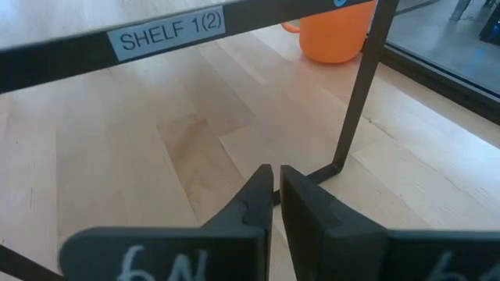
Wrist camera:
**Along the approach direction, how far must the gripper still advance to reach the orange mug in mm? Roughly is fine. Format: JSON**
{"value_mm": 236}

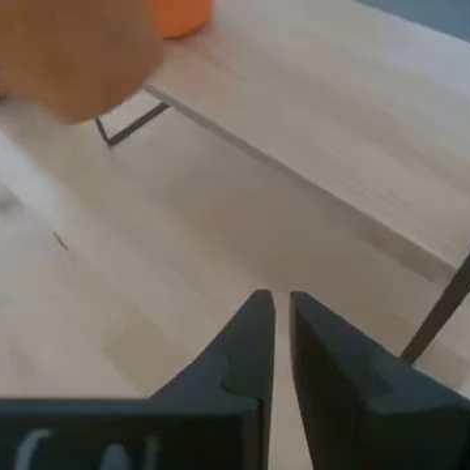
**Along the approach direction, how far must the gripper still advance to reach the brown mug in mm? Roughly is fine. Format: JSON**
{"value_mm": 95}

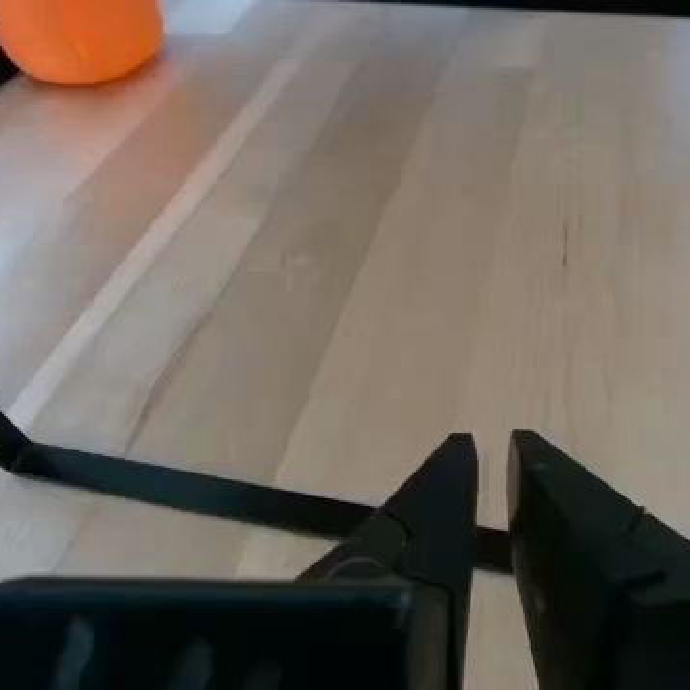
**Along the approach direction, how far must the gripper still advance to reach the orange mug in mm? Roughly is fine. Format: JSON**
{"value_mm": 262}

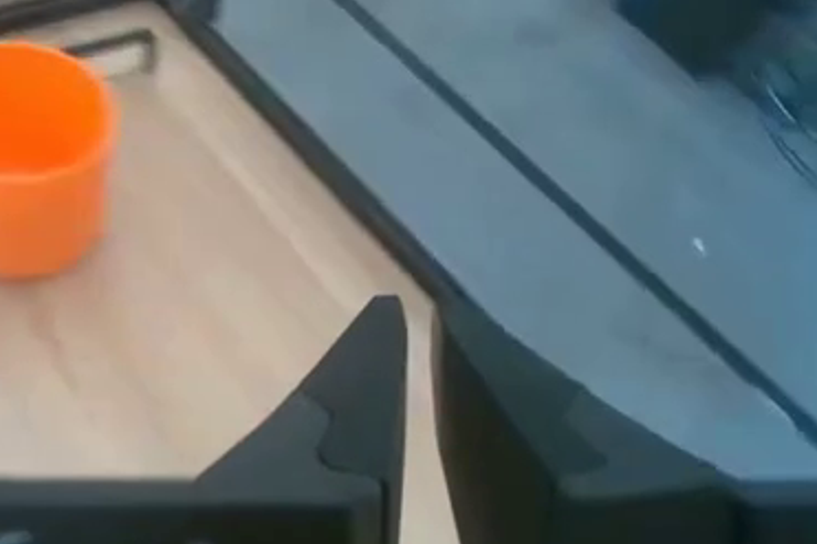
**Along the approach direction, how far must the gripper still advance to reach the orange mug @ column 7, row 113 in mm? Roughly is fine. Format: JSON**
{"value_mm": 261}

